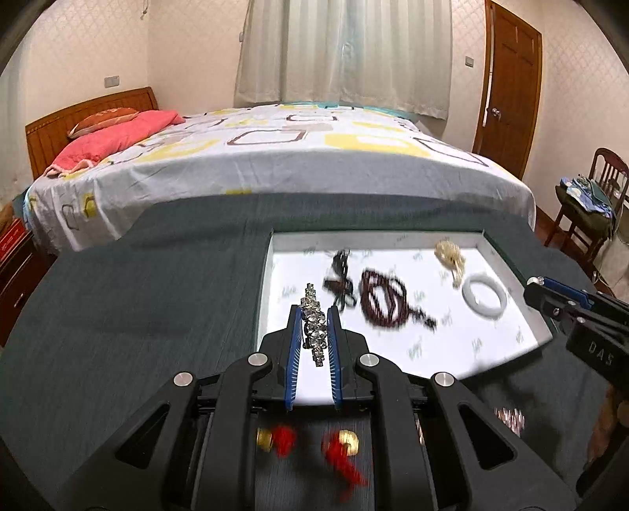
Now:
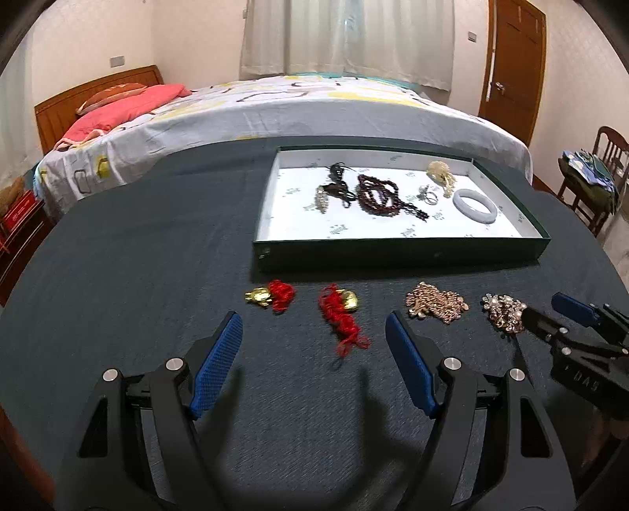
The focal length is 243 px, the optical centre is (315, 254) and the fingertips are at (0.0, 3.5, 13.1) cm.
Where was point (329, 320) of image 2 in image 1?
[330, 469]
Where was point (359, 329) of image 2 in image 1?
[360, 472]
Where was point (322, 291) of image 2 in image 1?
[325, 437]
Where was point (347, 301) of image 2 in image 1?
[348, 445]
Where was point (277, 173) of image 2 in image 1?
[271, 263]
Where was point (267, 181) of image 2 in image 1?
[261, 281]
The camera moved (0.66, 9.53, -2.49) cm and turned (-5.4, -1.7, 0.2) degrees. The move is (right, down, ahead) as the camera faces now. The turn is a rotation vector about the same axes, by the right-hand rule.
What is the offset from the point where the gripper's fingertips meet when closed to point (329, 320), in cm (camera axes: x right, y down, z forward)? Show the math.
In image 1: (330, 469)
Lens distortion: too large to triangulate
Depth by eye: about 16.8 cm
Right of the camera = (x - centre x) * depth / focal length = (329 - 315) * 16.8 / 243 = 1.0 cm
Down from the camera = (y - centre y) * depth / focal length = (320 - 254) * 16.8 / 243 = 4.6 cm
Offset = (right, down, depth) - fingertips = (1.0, 4.6, 16.8) - (0.0, 3.5, 13.1) = (1.0, 1.1, 3.7) cm
Between the fingers? no
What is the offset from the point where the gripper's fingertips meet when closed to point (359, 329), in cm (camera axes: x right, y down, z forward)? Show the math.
In image 1: (360, 472)
Lens distortion: too large to triangulate
Depth by eye: about 15.4 cm
Right of the camera: about 3.0 cm
Down from the camera: about 5.0 cm
Offset = (right, down, depth) - fingertips = (3.0, 5.0, 15.4) - (0.0, 3.5, 13.1) = (3.0, 1.5, 2.3) cm
Between the fingers? no
